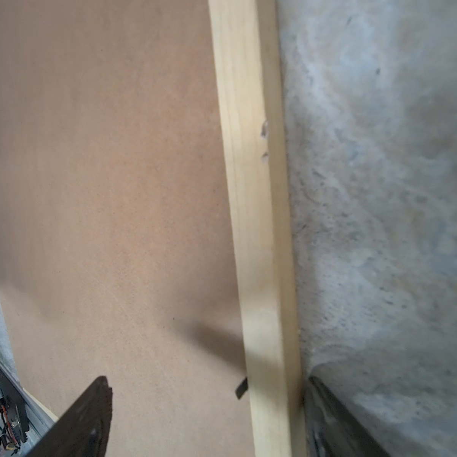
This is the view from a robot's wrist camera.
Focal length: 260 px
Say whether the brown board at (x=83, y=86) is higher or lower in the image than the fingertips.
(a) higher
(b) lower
(a) higher
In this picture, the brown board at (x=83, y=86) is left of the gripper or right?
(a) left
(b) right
(a) left
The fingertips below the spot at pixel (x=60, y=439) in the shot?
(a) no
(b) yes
(a) no
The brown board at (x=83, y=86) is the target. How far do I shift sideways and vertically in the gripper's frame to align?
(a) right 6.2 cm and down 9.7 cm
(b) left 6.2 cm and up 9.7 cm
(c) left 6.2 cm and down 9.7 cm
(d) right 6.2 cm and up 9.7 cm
(b) left 6.2 cm and up 9.7 cm
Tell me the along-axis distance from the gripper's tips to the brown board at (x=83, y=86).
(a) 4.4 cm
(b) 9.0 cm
(b) 9.0 cm
